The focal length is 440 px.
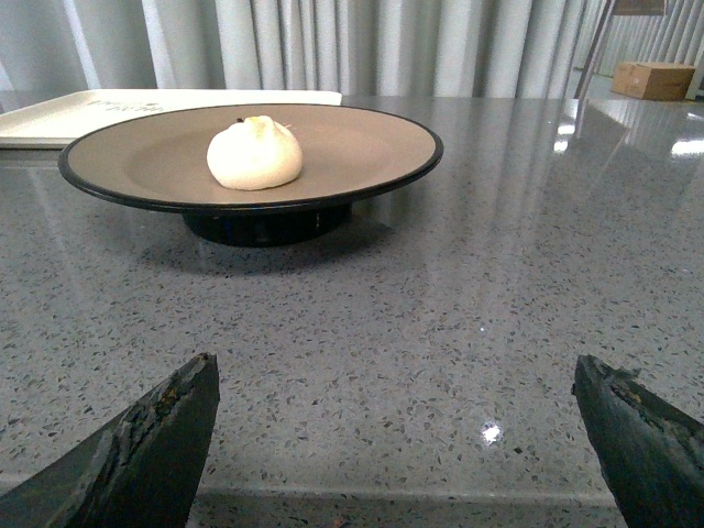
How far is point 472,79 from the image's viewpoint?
0.693 metres

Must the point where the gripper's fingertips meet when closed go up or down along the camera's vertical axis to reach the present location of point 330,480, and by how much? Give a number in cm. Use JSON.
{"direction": "down", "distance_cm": 3.9}

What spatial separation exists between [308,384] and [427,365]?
46 millimetres

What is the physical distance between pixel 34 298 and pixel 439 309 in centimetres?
19.0

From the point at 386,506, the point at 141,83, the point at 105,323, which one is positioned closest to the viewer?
the point at 386,506

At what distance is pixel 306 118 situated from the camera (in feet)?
1.167

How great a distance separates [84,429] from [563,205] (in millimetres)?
307

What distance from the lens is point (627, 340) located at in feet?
0.598

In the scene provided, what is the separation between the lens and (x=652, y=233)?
0.271m

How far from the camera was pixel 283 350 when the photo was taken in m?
0.175

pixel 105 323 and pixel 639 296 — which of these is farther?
pixel 639 296

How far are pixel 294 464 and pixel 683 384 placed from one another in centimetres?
14.5

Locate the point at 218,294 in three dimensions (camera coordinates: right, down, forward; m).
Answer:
(-0.064, 0.012, 0.209)

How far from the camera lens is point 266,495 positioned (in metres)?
0.124

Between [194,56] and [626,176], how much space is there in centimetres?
63.3

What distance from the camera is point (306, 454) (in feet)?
0.441

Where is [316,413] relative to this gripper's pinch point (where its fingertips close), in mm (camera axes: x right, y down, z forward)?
(-20, 26, 47)

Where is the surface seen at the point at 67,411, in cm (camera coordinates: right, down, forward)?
(-9.7, 4.8, 14.7)

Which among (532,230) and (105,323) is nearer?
(105,323)

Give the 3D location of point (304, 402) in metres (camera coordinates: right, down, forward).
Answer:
(-0.017, 0.046, 0.152)

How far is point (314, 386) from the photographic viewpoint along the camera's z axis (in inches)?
6.22

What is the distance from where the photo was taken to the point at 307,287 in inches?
8.45

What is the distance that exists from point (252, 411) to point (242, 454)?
0.016 m

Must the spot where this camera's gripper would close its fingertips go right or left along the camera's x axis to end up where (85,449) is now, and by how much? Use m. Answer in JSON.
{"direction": "left", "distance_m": 0.050}

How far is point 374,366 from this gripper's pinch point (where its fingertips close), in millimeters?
69

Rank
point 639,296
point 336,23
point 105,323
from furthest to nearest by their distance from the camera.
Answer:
point 336,23
point 639,296
point 105,323

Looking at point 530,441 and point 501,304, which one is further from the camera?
point 501,304
